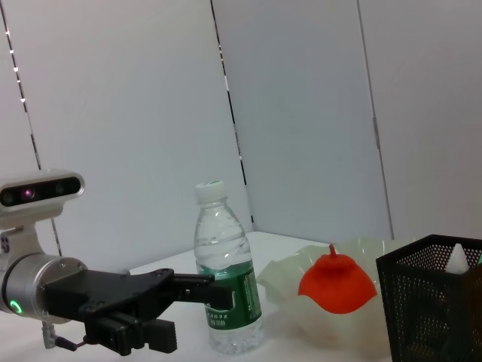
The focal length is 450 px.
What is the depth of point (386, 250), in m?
0.584
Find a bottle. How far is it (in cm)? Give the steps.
Location: (221, 244)
Endpoints: (198, 272), (252, 262)
Size in pixels = sqrt((252 - 198)^2 + (272 - 262)^2) = 55 px
True size: about 5.7 cm
Distance = focal length * true size / size in pixels = 450 * 5.7 / 55 = 46.6 cm
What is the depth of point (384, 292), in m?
0.355
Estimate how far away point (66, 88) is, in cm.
85.8
